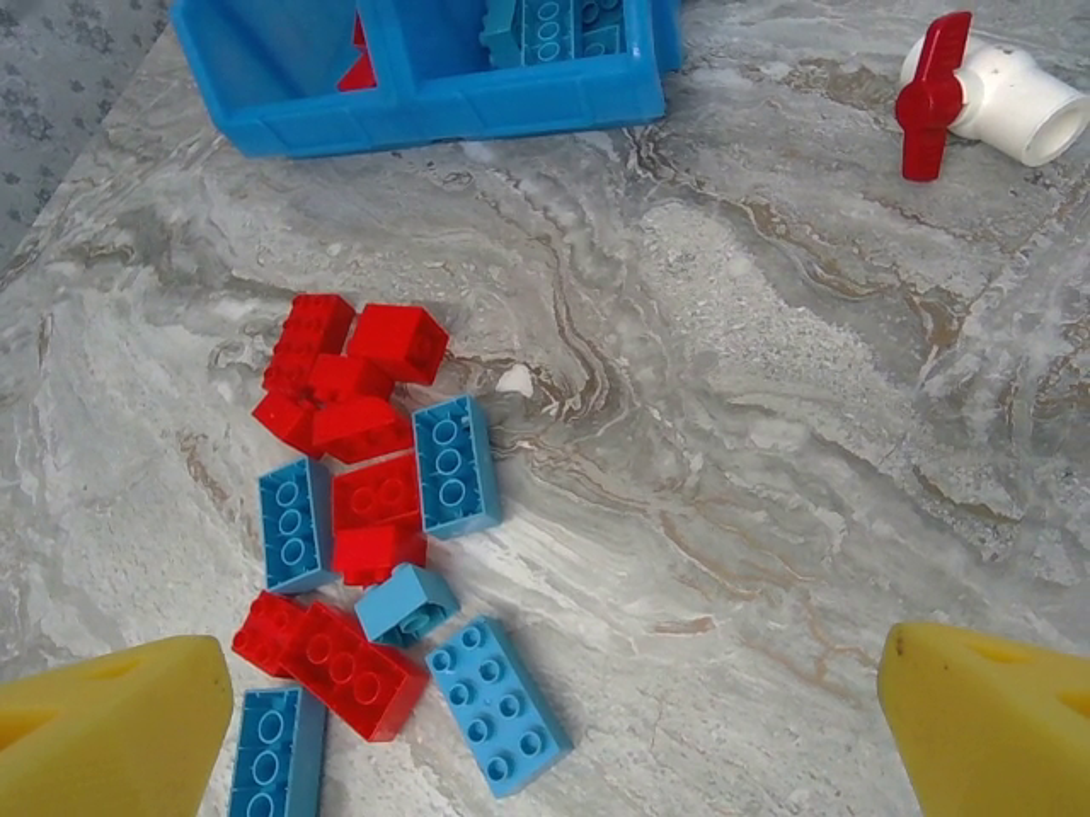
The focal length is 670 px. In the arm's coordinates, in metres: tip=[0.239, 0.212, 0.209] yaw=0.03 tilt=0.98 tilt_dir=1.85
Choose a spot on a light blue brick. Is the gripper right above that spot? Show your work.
Light blue brick: at (402, 608)
Going straight down, the gripper lands at: (727, 722)
Error right in the image ≈ -0.126 m
Error up in the image ≈ 0.047 m
Image right, in the arm's axes = (cos(yaw), sin(yaw)) = (cos(0.03), sin(0.03)) = (1.000, 0.030)
Image up, in the arm's axes = (-sin(yaw), cos(yaw)) = (-0.030, 1.000)
Move = error right × image right + error up × image up = -0.126 × (1.000, 0.030) + 0.047 × (-0.030, 1.000) = (-0.127, 0.043) m
New position = tip + move = (0.239, 0.212) + (-0.127, 0.043) = (0.112, 0.255) m
Length of the move = √((-0.127)² + 0.043²) = 0.134 m
Lined up (within 0.02 m)? 0.134 ≥ 0.02, so no
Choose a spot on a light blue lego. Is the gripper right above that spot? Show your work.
Light blue lego: at (281, 732)
Going straight down, the gripper lands at: (727, 722)
Error right in the image ≈ -0.187 m
Error up in the image ≈ 0.001 m
Image right, in the arm's axes = (cos(yaw), sin(yaw)) = (cos(0.03), sin(0.03)) = (1.000, 0.030)
Image up, in the arm's axes = (-sin(yaw), cos(yaw)) = (-0.030, 1.000)
Move = error right × image right + error up × image up = -0.187 × (1.000, 0.030) + 0.001 × (-0.030, 1.000) = (-0.187, -0.005) m
New position = tip + move = (0.239, 0.212) + (-0.187, -0.005) = (0.052, 0.207) m
Length of the move = √((-0.187)² + (-0.005)²) = 0.187 m
Lined up (within 0.02 m)? 0.187 ≥ 0.02, so no
